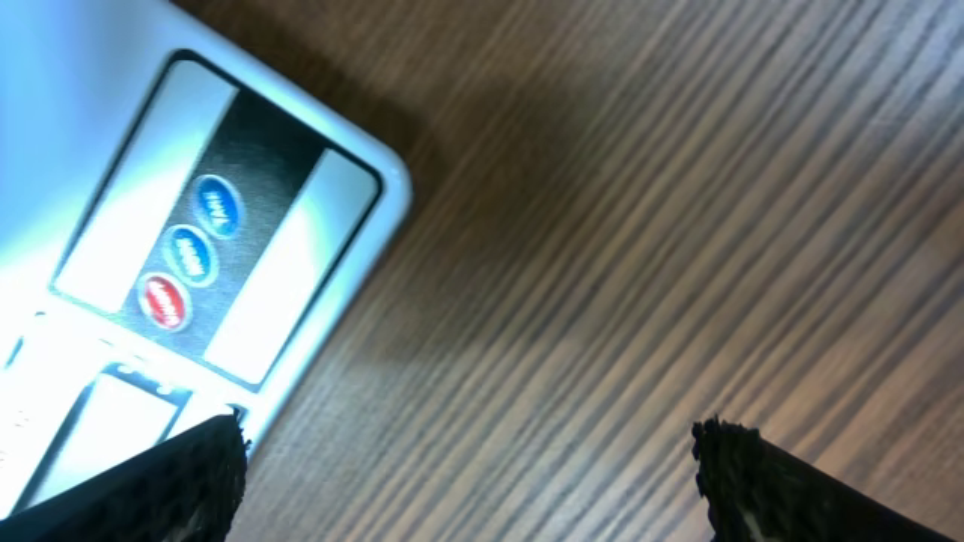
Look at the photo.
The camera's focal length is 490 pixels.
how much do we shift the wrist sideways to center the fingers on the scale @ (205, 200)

From here, 6.6 centimetres left.

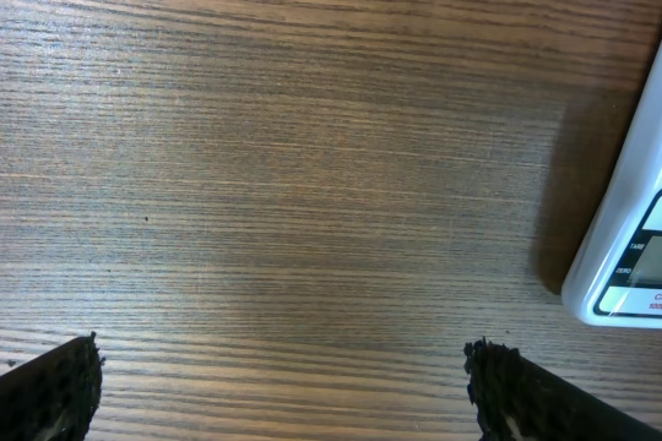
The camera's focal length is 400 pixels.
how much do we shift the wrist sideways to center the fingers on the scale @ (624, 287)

From here, 12.8 centimetres right.

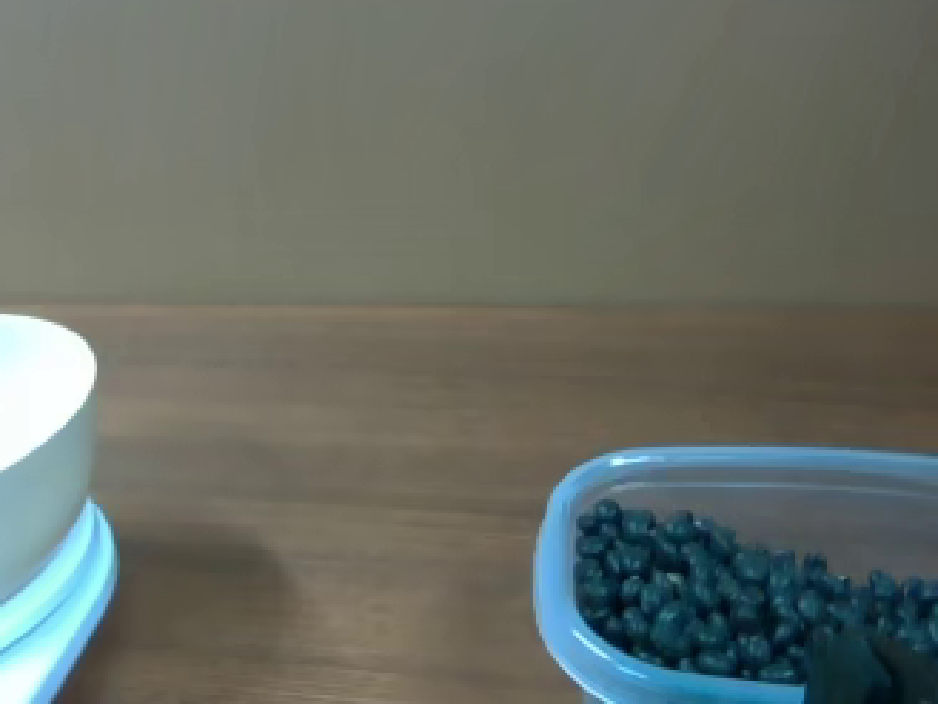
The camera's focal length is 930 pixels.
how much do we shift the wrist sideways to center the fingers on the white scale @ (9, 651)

From here, 13.4 centimetres left.

